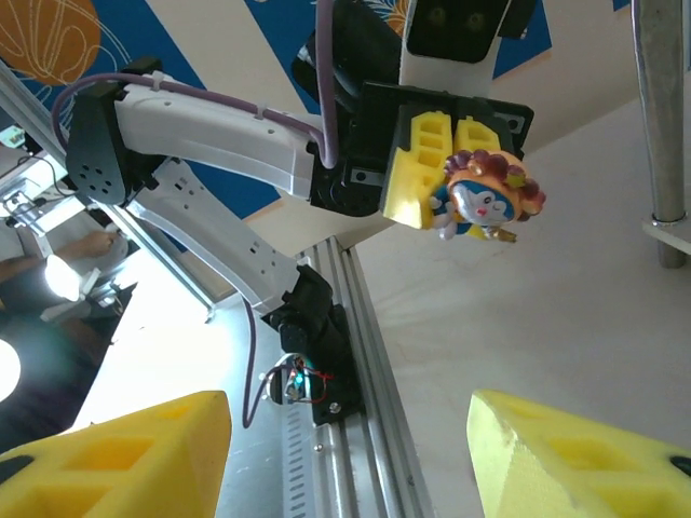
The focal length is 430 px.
[INFO] fingertip move to the small figurine at x=488, y=191 (L/R, U/D, F/B) (cm; use signs: + is right and down and forward): 4.8, -2.8, 7.2
[INFO] in-plane offset from the tool axis to the metal leg at x=659, y=18 (cm; count right and down as positive): 23.4, -9.1
[INFO] fingertip approach distance the metal leg at x=659, y=18 (cm): 29.9
